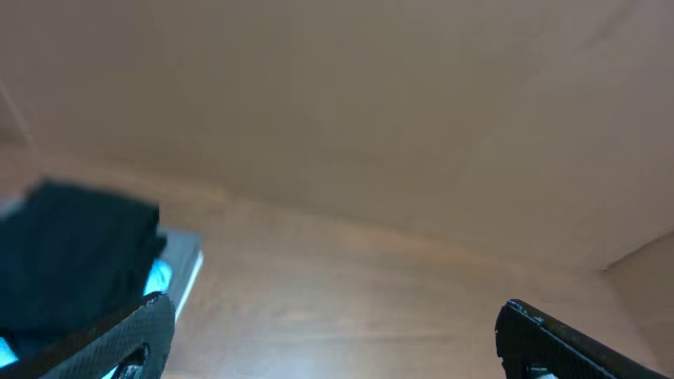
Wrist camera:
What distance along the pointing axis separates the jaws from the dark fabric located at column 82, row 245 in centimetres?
around 27.2 centimeters
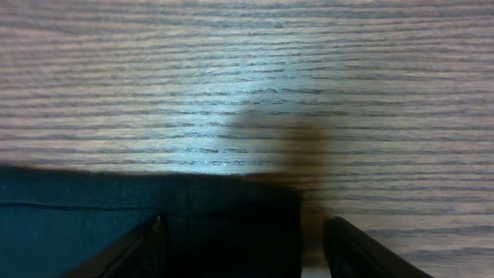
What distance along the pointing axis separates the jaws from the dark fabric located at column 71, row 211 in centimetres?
around 1.0 centimeters
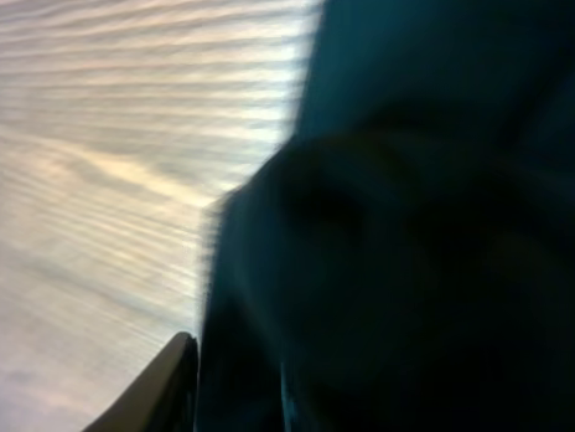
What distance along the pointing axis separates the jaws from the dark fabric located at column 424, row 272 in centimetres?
around 4.3 centimeters
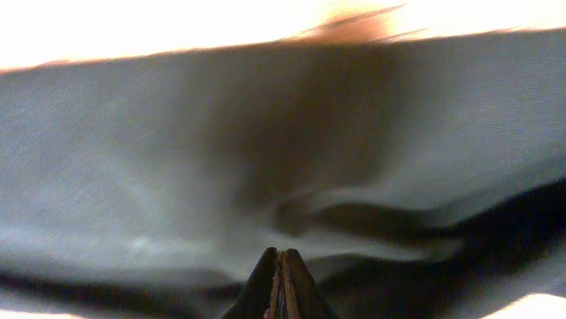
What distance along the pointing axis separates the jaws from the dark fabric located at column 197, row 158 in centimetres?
around 4.2 centimeters
